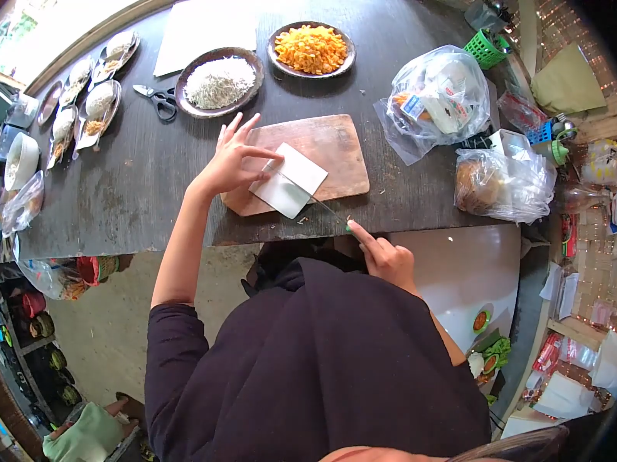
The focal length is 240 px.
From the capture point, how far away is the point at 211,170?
32.8 cm

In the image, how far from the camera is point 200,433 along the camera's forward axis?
0.445 feet

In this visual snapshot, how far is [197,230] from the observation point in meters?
0.33

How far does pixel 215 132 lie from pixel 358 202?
0.31m

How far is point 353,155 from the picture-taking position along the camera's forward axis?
1.359ft

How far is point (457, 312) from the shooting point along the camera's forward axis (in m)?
0.56

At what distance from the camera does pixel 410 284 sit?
1.179 feet

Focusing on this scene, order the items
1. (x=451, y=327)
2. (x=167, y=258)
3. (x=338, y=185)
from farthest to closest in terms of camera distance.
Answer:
(x=451, y=327) > (x=338, y=185) > (x=167, y=258)

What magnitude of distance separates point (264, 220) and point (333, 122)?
8.87 inches

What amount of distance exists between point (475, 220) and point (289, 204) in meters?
0.42

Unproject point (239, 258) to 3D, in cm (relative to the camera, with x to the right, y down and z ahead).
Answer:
(-39.9, 16.1, 133.6)

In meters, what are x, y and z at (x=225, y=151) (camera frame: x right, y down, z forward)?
(-0.129, -0.127, 0.344)

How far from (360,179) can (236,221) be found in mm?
238

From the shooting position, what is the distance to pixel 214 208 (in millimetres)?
416

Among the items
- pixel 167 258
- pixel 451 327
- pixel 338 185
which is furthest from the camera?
pixel 451 327

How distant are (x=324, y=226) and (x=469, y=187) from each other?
318 mm

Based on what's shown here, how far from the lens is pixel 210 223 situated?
41.8 cm

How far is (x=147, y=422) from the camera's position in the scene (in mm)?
136

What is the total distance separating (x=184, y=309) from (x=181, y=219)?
0.14 m

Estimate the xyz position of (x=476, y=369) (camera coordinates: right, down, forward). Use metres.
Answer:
(0.550, 0.428, 0.510)

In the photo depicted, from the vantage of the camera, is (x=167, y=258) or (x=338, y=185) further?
(x=338, y=185)

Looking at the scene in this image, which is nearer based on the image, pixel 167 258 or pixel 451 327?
pixel 167 258
